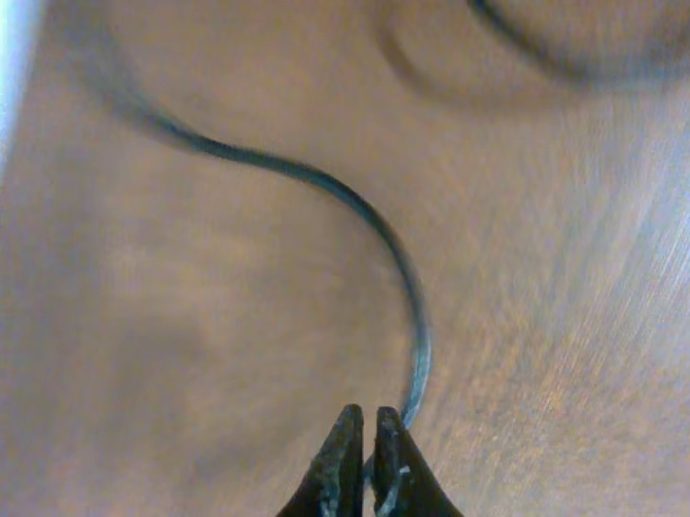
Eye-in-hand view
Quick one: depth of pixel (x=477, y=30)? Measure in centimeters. 18.4
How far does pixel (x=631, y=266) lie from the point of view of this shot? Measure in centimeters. 17.5
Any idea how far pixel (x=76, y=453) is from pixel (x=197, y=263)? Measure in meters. 0.119
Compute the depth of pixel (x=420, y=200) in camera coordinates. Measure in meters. 0.193
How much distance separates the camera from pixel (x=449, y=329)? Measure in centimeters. 19.3
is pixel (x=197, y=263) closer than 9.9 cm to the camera no
